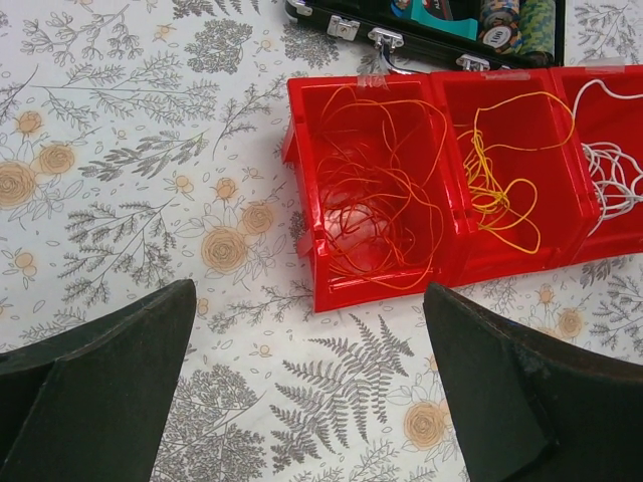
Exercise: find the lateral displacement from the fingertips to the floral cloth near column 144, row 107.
left: 6.0 in

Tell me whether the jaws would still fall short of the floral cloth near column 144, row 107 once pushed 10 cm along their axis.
yes

